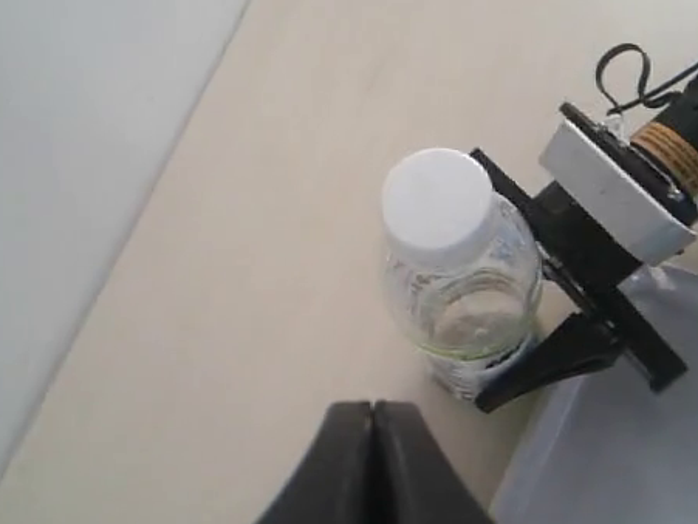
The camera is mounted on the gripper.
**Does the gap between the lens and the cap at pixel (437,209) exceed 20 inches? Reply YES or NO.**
NO

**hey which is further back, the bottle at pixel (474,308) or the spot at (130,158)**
The spot at (130,158)

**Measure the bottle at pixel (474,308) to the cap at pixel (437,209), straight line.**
2.7 inches

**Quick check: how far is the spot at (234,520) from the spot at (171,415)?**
3.3 inches

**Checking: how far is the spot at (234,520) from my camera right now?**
18.1 inches

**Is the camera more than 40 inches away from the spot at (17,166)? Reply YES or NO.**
NO

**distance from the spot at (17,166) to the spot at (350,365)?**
9.2 inches

